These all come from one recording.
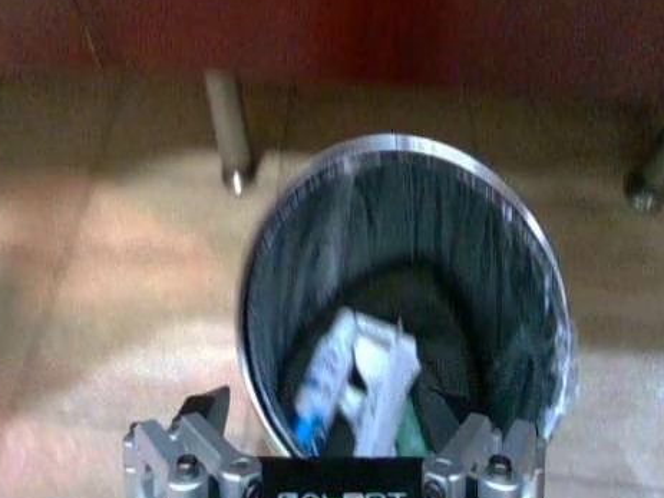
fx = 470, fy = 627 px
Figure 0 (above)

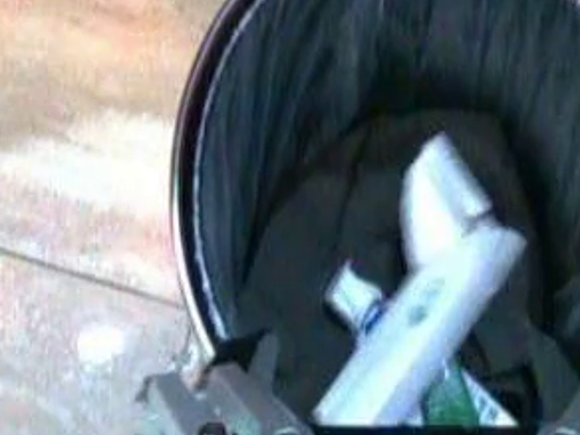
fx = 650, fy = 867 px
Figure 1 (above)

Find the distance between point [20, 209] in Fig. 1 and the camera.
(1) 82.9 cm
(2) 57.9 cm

2

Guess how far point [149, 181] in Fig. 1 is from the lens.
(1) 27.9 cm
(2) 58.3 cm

2

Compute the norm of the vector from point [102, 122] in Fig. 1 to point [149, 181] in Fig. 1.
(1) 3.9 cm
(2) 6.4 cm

2

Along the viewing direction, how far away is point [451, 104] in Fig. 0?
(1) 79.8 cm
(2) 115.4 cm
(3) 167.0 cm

1

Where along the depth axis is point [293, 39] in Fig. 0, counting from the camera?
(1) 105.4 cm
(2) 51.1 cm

2

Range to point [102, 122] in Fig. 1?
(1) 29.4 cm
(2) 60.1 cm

2

